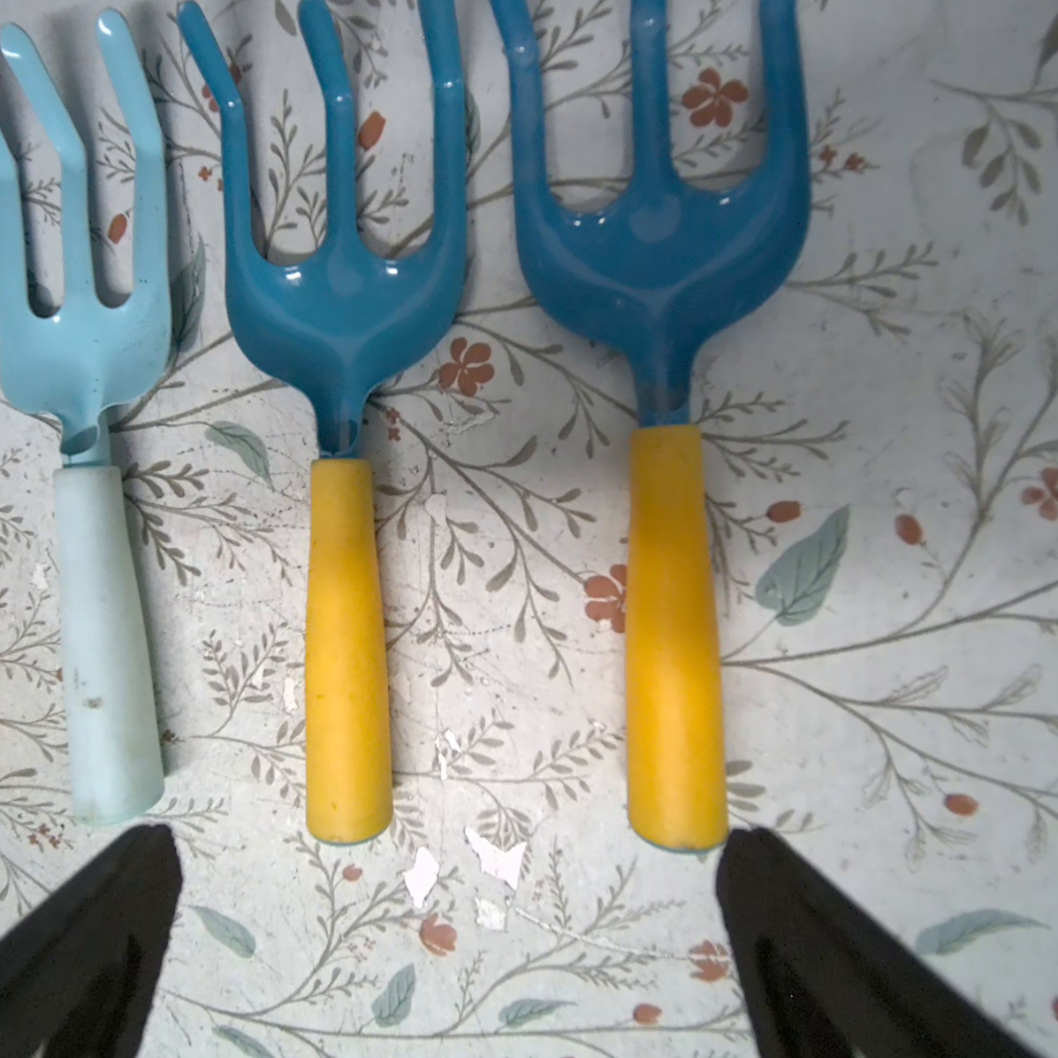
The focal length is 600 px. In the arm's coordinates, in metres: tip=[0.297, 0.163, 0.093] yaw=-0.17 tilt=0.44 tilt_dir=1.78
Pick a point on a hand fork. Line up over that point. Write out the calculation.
Hand fork: pixel (653, 270)
Going straight down, the gripper lands at: (510, 681)
Gap right in the picture ≈ 0.038 m
Gap up in the picture ≈ 0.108 m
Picture right, in the arm's axes = (cos(yaw), sin(yaw)) = (cos(-0.17), sin(-0.17)) = (0.986, -0.169)
Picture up, in the arm's axes = (-sin(yaw), cos(yaw)) = (0.169, 0.986)
Move = gap right · picture right + gap up · picture up = 0.038 · (0.986, -0.169) + 0.108 · (0.169, 0.986) = (0.056, 0.100) m
Target = tip + move = (0.297, 0.163) + (0.056, 0.100) = (0.353, 0.263) m
Distance to move = √(0.056² + 0.100²) = 0.115 m
Lined up to begin with (within 0.02 m)? 0.115 ≥ 0.02, so no
